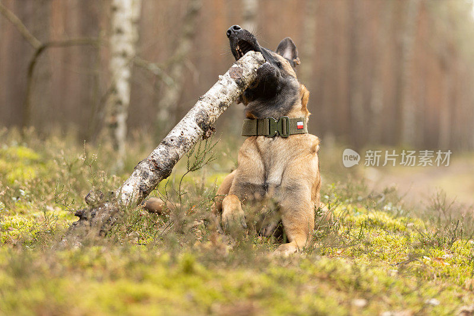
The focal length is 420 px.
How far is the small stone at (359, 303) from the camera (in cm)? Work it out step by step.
Endpoints: (351, 302), (367, 302)
Physical size ≈ 8.8 cm
Size in pixels = 367 - 351 = 16 px
Distance from the camera = focal length * physical size / size in pixels = 420 * 8.8 / 16 = 231.0 cm
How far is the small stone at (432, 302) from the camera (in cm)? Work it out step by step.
Endpoints: (425, 301), (439, 303)
Physical size ≈ 8.7 cm
Size in pixels = sqrt((439 - 425)^2 + (303 - 301)^2) = 14 px
Distance from the camera = focal length * physical size / size in pixels = 420 * 8.7 / 14 = 261.0 cm
